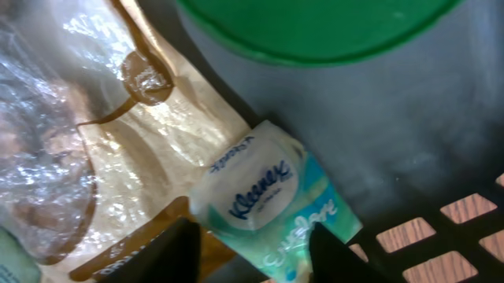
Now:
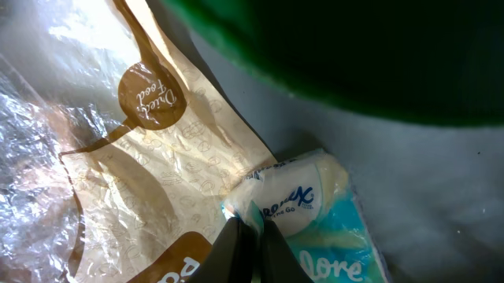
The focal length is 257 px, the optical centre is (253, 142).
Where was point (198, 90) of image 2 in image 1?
[183, 73]
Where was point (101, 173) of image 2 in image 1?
[108, 141]
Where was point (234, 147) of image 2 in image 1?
[216, 120]
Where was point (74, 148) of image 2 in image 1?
[88, 120]
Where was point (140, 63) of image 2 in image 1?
[136, 51]
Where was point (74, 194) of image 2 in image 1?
[88, 158]
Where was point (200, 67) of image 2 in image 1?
[184, 53]
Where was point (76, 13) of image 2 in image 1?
[82, 12]
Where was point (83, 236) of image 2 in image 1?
[95, 193]
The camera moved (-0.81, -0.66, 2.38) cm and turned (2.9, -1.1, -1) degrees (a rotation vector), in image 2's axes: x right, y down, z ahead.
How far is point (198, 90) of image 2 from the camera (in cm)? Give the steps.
In image 1: (183, 73)
Lens distortion: small
Corrected for the turn = (183, 73) rotated by (-2.9, 1.1, 1) degrees = (190, 86)
Shift in x = 190 - 198 = -8 px, too small to triangulate
Depth by eye ≈ 9.4 cm
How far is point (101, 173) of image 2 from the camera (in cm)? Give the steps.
In image 1: (108, 141)
Lens distortion: small
Corrected for the turn = (108, 141) rotated by (-2.9, 1.1, 1) degrees = (114, 151)
Shift in y = 151 - 173 = -22 px
Pixels from centre = 151 - 142 = 9 px
Depth = (focal length · move down - pixels from centre · move ahead) / shift = (257 · (-0.66) - 9 · 2.38) / (-22) = (-169.62 - 21.42) / (-22) = -191.04 / (-22) = 8.7 cm
